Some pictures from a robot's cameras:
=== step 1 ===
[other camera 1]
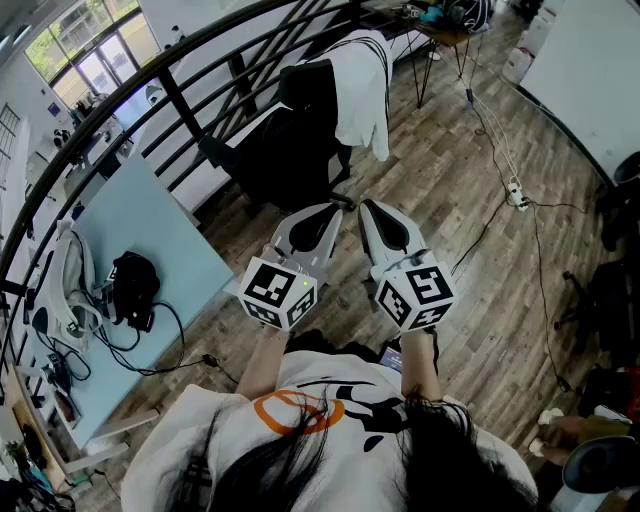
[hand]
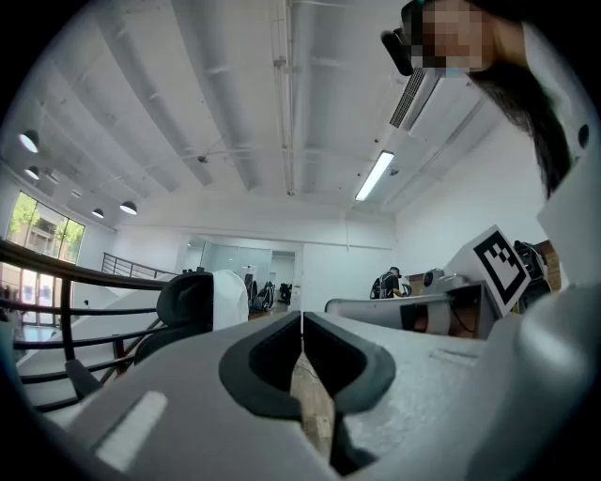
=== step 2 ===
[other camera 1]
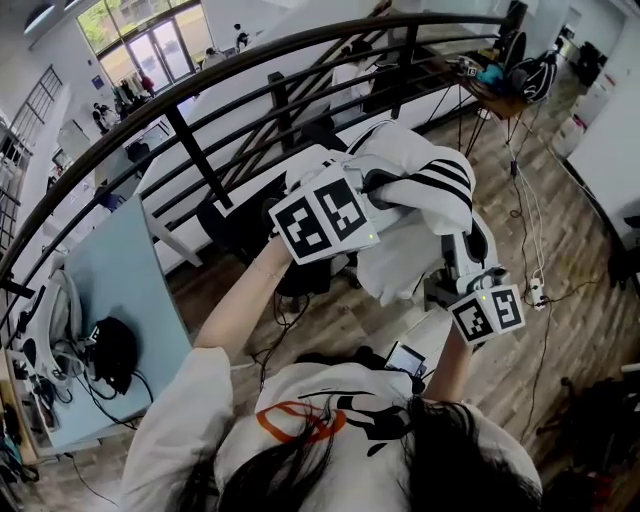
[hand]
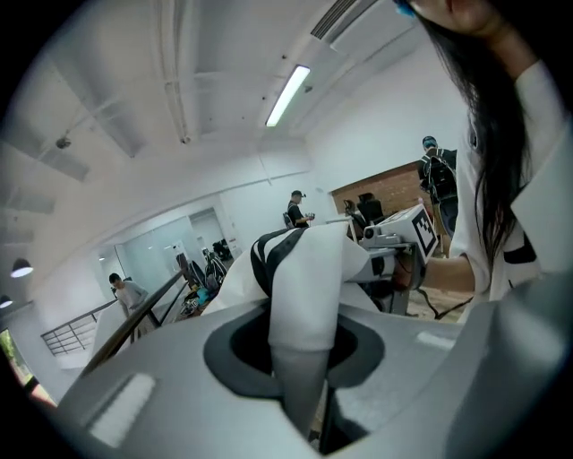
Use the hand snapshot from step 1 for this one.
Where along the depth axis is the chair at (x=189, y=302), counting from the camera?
Around 0.32 m
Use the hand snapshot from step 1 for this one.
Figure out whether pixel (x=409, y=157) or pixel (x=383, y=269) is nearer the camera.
Pixel (x=409, y=157)
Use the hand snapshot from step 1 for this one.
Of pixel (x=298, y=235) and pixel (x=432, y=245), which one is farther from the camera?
Pixel (x=298, y=235)
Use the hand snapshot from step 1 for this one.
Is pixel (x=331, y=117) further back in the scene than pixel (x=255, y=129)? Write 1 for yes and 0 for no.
0
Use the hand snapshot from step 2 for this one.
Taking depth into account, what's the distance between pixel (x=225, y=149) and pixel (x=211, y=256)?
Around 2.29 m
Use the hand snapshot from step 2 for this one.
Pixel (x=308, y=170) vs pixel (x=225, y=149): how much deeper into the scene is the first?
Around 0.90 m
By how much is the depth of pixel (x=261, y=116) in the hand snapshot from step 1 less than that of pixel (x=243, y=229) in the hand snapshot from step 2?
0.91 m
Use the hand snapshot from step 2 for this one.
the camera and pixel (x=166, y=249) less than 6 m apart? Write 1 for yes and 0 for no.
1
